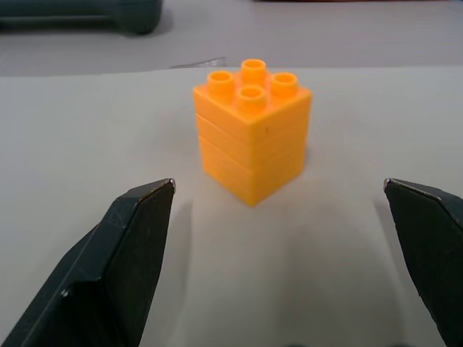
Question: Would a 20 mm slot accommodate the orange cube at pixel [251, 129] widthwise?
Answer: no

